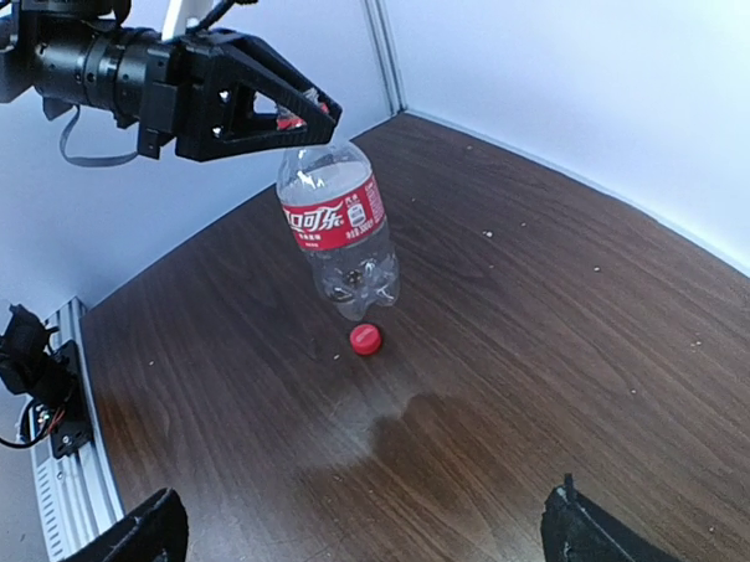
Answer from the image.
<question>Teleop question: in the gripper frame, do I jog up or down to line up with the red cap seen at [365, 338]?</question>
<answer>down</answer>
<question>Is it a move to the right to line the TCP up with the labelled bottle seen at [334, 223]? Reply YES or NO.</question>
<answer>NO</answer>
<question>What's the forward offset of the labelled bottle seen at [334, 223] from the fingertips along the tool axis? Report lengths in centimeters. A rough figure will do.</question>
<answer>18 centimeters</answer>
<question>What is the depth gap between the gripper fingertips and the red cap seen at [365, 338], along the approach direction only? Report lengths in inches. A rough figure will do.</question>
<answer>12 inches</answer>
